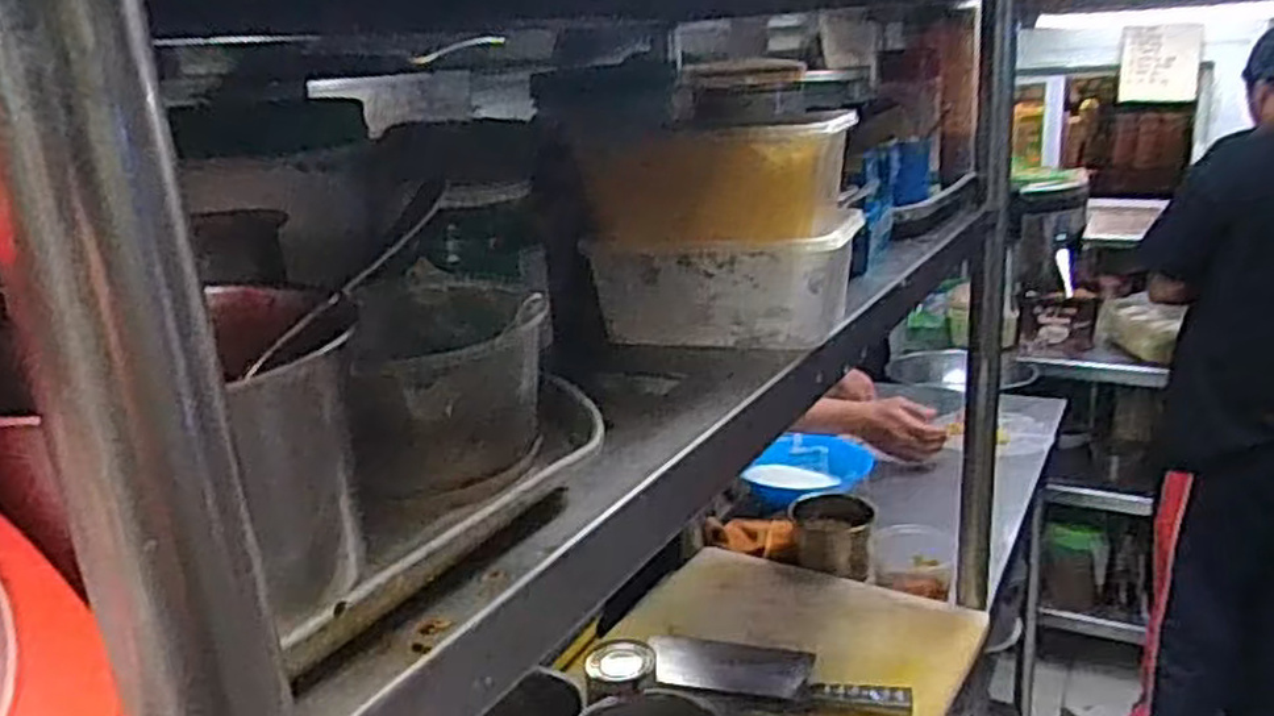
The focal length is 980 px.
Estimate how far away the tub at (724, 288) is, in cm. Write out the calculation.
Endpoints: (587, 260), (863, 225)
True span ≈ 18.5 cm
Span in the image = sqrt((863 - 587)^2 + (260 - 225)^2) = 278 px
Distance from the camera = focal length * true span / span in the image = 980 * 18.5 / 278 = 65.2 cm
